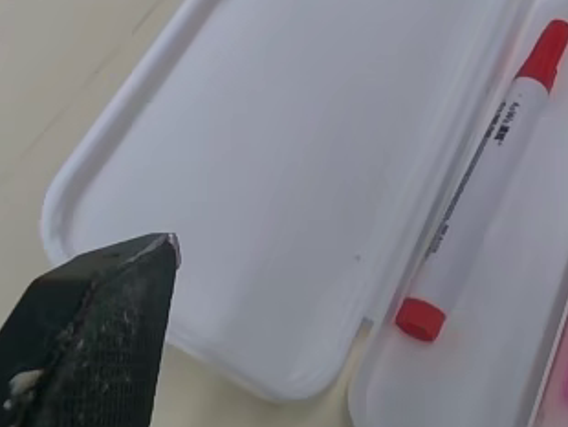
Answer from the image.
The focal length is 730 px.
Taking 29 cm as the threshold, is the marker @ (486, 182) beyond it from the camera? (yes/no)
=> no
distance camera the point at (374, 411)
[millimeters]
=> 202 mm
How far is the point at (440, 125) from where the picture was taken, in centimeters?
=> 23 cm
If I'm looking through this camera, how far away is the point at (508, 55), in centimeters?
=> 25 cm
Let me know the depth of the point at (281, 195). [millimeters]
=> 204 mm
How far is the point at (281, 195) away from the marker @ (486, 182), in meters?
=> 0.07 m
